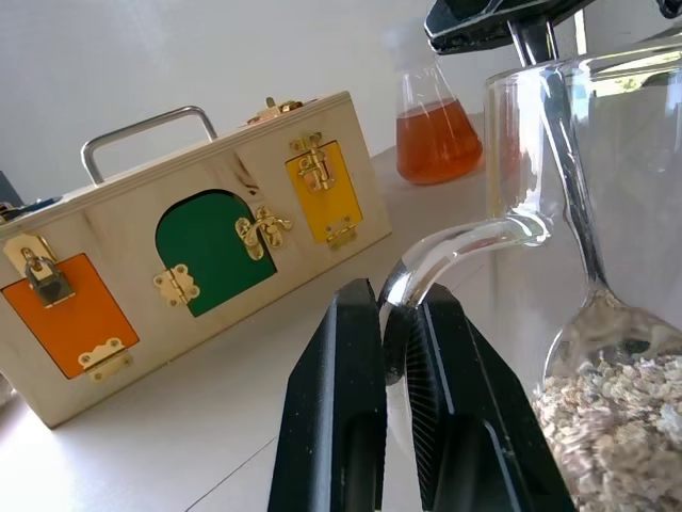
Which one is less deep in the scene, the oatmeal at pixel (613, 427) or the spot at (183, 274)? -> The oatmeal at pixel (613, 427), it seems.
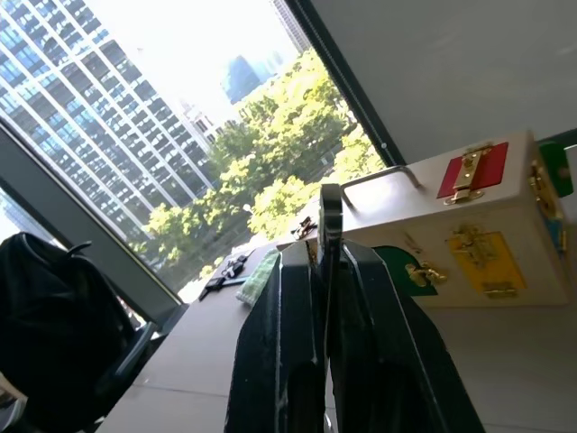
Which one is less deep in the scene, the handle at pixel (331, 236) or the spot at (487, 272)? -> The handle at pixel (331, 236), it seems.
